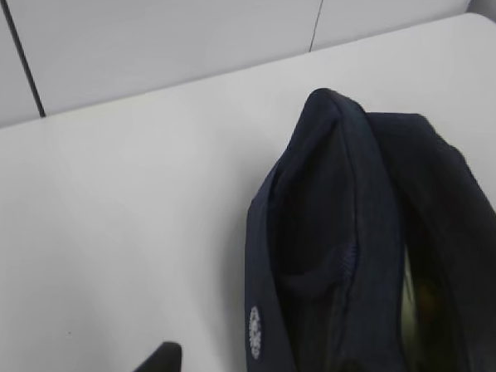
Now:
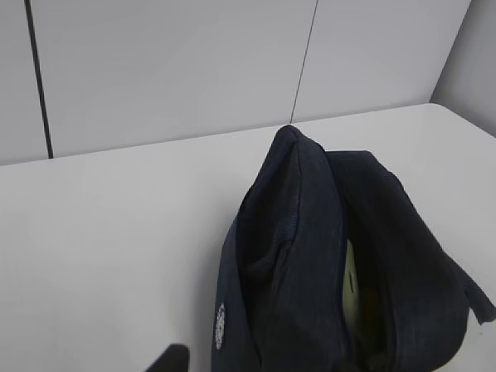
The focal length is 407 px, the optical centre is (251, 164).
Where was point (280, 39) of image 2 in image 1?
out of view
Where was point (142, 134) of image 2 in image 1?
[142, 80]
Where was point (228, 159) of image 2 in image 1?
[243, 104]
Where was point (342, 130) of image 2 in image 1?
[370, 57]
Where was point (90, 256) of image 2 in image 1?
[104, 236]
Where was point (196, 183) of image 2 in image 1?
[210, 138]
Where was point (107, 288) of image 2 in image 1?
[127, 273]
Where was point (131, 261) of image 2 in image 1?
[149, 238]
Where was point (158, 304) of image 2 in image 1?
[184, 288]
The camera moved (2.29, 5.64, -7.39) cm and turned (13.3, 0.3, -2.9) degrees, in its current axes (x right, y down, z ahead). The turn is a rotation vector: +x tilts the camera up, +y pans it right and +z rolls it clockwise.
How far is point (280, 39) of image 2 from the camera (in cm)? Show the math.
Match in image 1: out of view, so can't triangulate
Depth by eye ~ 64.4 cm
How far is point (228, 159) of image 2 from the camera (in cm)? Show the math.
Match in image 1: (243, 104)
Lens distortion: small
Without the rotation = (243, 104) rotated by (-13.3, -0.3, 2.9) degrees = (242, 199)
Parallax in y = 199 - 159 = 40 px
Pixels from centre = 199 - 164 = 35 px
Depth = (focal length * move down - pixels from centre * move ahead) / parallax = (407 * 5.64 - 35 * (-7.39)) / 40 = (2295.48 - (-258.65)) / 40 = 2554.13 / 40 = 63.9 cm
